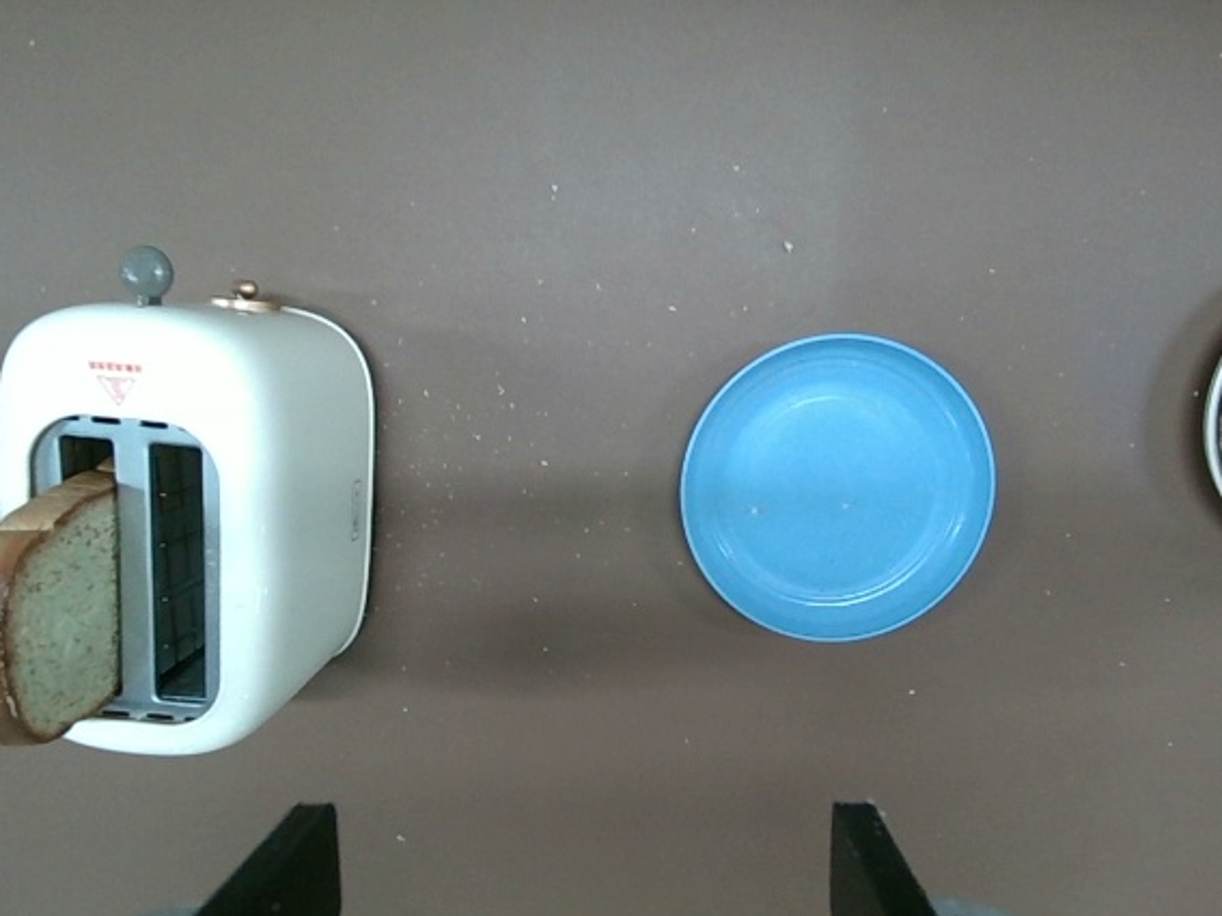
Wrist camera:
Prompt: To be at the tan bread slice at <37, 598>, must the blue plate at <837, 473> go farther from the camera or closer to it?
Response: closer

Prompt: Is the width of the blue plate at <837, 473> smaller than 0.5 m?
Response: yes

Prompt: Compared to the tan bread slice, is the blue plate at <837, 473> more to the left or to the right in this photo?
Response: right

